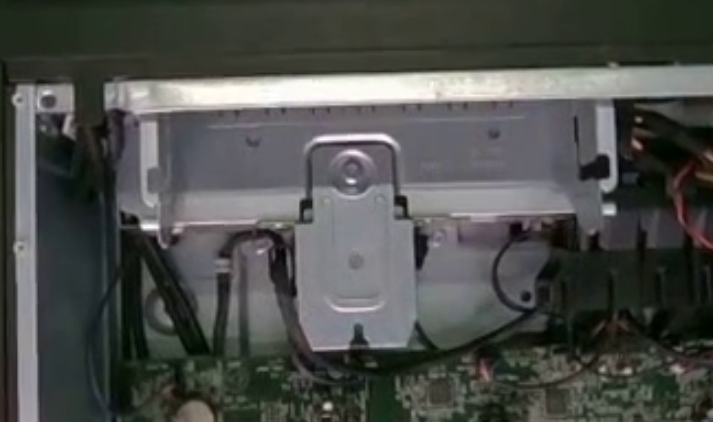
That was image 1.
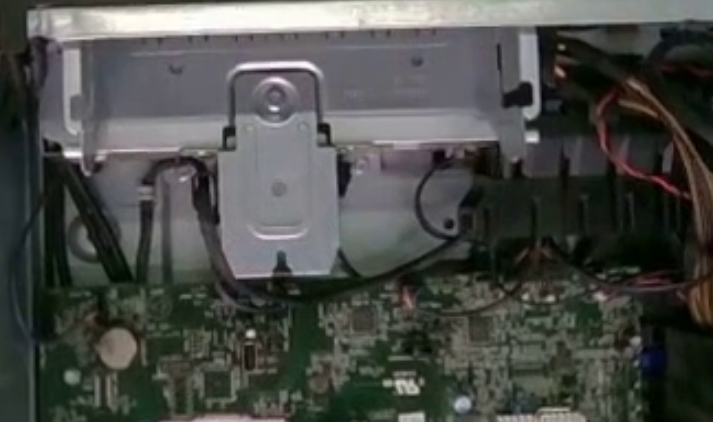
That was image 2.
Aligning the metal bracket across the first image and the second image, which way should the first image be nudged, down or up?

up

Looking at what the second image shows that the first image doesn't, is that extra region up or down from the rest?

down

